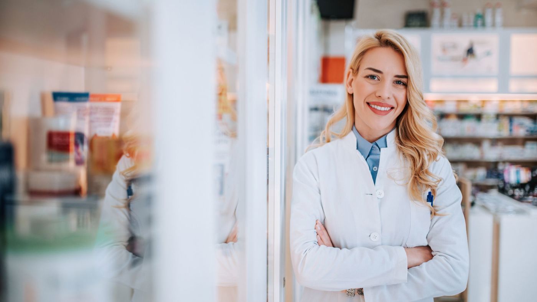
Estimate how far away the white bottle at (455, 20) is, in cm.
498.0
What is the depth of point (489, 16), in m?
4.883
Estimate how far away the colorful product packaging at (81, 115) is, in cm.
30.5
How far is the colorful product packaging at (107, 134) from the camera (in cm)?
32.6
